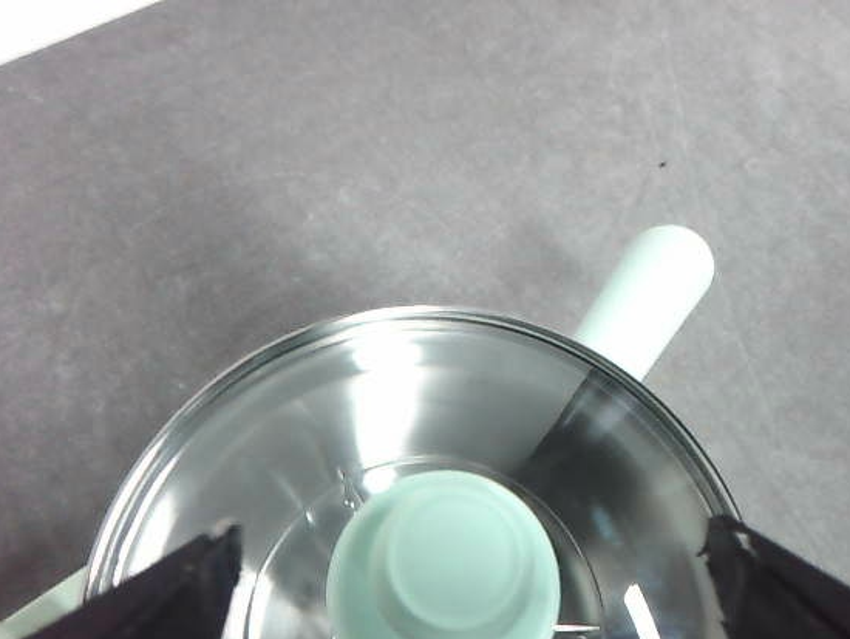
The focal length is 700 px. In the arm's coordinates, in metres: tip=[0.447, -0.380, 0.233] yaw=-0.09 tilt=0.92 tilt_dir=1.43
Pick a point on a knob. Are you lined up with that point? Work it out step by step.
Knob: pixel (444, 588)
Spot straight below the gripper: (478, 553)
Offset right in the picture: about -0.007 m
Offset up in the picture: about -0.006 m
Picture right, in the arm's axes = (cos(yaw), sin(yaw)) = (cos(-0.09), sin(-0.09)) = (0.996, -0.090)
Picture up, in the arm's axes = (-sin(yaw), cos(yaw)) = (0.090, 0.996)
Move = offset right * picture right + offset up * picture up = -0.007 * (0.996, -0.090) + (-0.006) * (0.090, 0.996) = (-0.008, -0.005) m
New position = tip + move = (0.447, -0.380) + (-0.008, -0.005) = (0.439, -0.385) m
Distance to move = sqrt((-0.008)^2 + (-0.005)^2) = 0.009 m
Lined up (within 0.02 m)? 0.009 < 0.02, so yes
